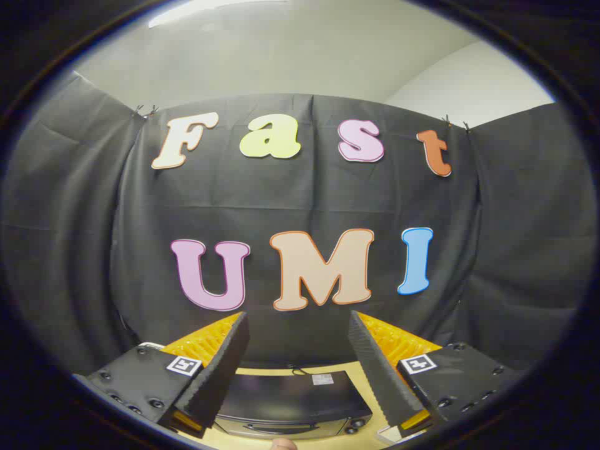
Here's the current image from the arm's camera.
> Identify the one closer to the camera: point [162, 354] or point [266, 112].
point [162, 354]
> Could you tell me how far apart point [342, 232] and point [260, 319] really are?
roughly 45 centimetres
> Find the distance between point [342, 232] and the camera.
roughly 68 centimetres
